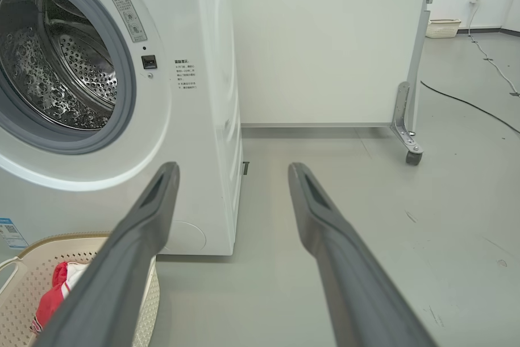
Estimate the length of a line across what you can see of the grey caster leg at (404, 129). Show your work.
Actual span ≈ 24.0 cm
Endpoints: (397, 93), (411, 164)
Span in pixels = √((411 − 397)² + (164 − 93)²) = 72 px
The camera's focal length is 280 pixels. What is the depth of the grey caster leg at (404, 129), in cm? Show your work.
Depth = focal length × actual span ÷ span in pixels = 280 × 24.0 ÷ 72 = 93.3 cm
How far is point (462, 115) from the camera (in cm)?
111.8
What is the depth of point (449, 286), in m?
0.52
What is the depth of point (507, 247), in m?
0.58
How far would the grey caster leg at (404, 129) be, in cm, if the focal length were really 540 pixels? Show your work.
Depth = focal length × actual span ÷ span in pixels = 540 × 24.0 ÷ 72 = 180.0 cm
